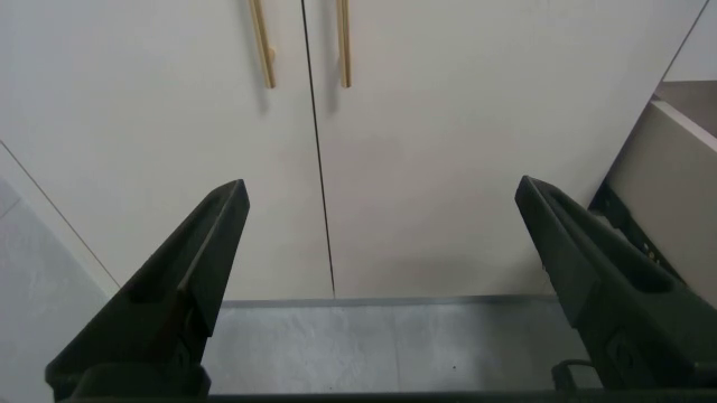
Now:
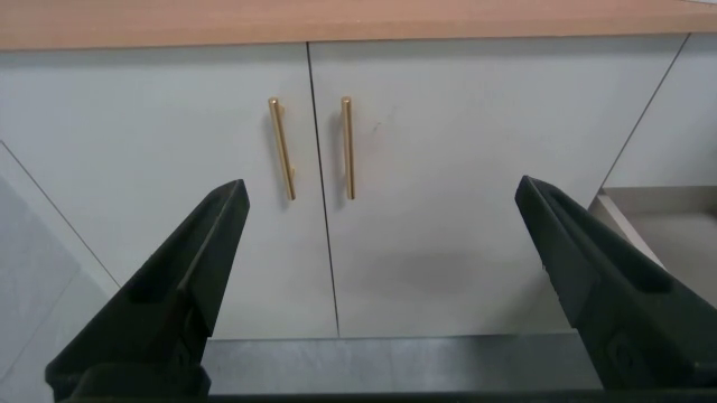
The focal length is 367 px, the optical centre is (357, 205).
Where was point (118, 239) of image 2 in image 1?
[64, 155]
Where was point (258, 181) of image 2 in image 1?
[229, 68]
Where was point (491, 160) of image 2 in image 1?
[522, 39]
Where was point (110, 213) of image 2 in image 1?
[49, 116]
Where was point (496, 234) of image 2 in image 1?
[522, 154]
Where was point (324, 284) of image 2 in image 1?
[316, 224]
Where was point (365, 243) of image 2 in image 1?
[364, 164]
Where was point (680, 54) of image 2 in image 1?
out of view
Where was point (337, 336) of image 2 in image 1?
[333, 298]
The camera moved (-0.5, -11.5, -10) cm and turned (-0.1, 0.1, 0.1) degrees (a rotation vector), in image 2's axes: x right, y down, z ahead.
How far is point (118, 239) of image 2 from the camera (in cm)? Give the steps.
Match in image 1: (64, 155)
Lens distortion: small
Without the rotation = (64, 155) rotated by (0.1, -0.1, -0.1) degrees = (63, 155)
Parallax in y = 155 - 239 = -84 px
Pixels from centre = 155 - 205 = -50 px
Depth = (focal length * move down - pixels from centre * move ahead) / parallax = (367 * (-11.5) - (-50) * (-10)) / (-84) = (-4220.5 - 500) / (-84) = -4720.5 / (-84) = 56.2 cm
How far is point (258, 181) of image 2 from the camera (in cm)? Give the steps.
Match in image 1: (229, 68)
Lens distortion: small
Without the rotation = (229, 68) rotated by (0.1, -0.1, -0.1) degrees = (228, 67)
Parallax in y = 67 - 181 = -114 px
Pixels from centre = 67 - 205 = -138 px
Depth = (focal length * move down - pixels from centre * move ahead) / parallax = (367 * (-11.5) - (-138) * (-10)) / (-114) = (-4220.5 - 1380) / (-114) = -5600.5 / (-114) = 49.1 cm
